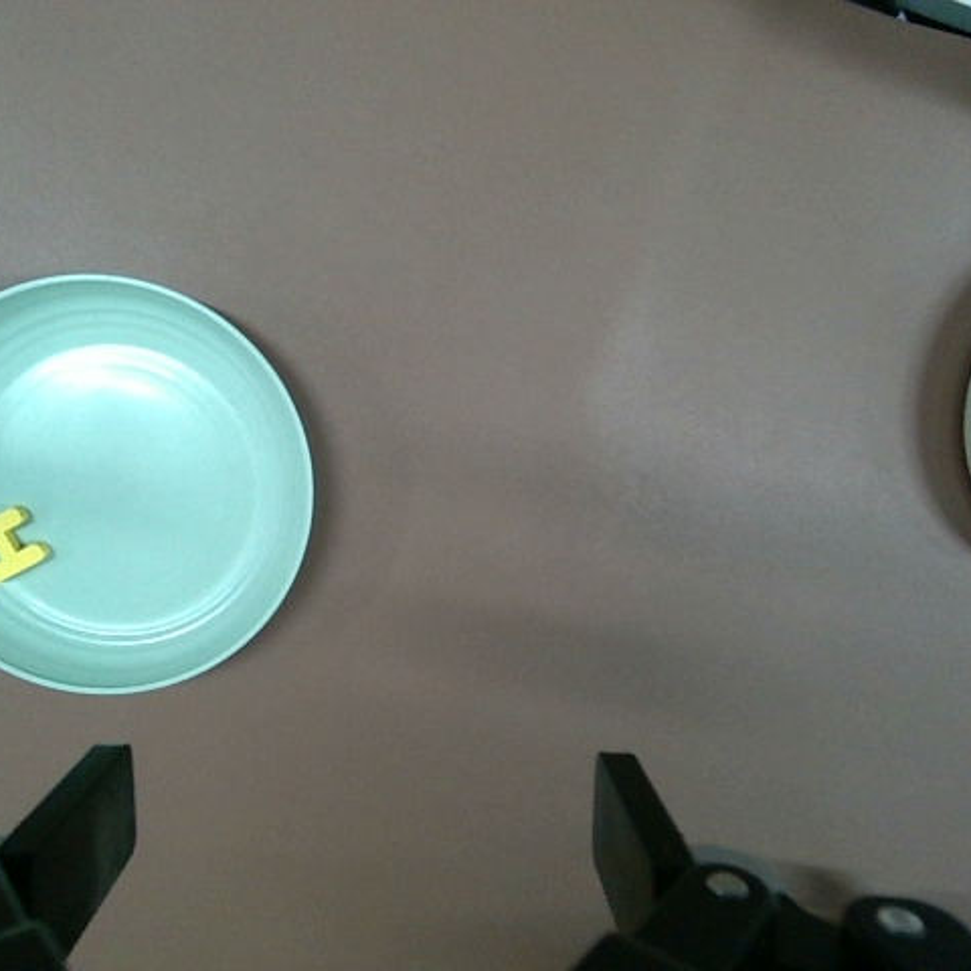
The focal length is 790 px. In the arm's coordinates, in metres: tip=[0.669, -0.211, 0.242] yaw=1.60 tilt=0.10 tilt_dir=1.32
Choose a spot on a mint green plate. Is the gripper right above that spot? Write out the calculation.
Mint green plate: pixel (106, 405)
Going straight down, the gripper lands at: (351, 561)
Error right in the image ≈ -0.118 m
Error up in the image ≈ 0.083 m
Image right, in the arm's axes = (cos(yaw), sin(yaw)) = (cos(1.60), sin(1.60)) = (-0.029, 1.000)
Image up, in the arm's axes = (-sin(yaw), cos(yaw)) = (-1.000, -0.029)
Move = error right · image right + error up · image up = -0.118 · (-0.029, 1.000) + 0.083 · (-1.000, -0.029) = (-0.080, -0.120) m
New position = tip + move = (0.669, -0.211) + (-0.080, -0.120) = (0.589, -0.331) m
Distance to move = √((-0.080)² + (-0.120)²) = 0.144 m
Lined up (within 0.02 m)? 0.144 ≥ 0.02, so no
